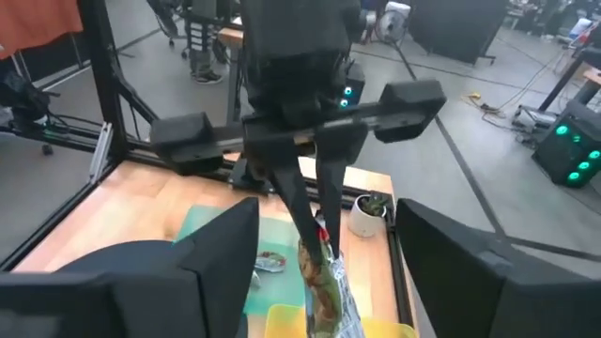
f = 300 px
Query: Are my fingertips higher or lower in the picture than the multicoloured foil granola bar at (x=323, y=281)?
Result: Higher.
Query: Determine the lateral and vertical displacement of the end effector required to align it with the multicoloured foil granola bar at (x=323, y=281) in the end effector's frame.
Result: Right by 0.3 cm and down by 6.5 cm.
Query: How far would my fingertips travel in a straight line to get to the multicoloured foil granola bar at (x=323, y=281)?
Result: ~7.8 cm.
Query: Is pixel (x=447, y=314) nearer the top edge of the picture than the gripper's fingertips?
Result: No.
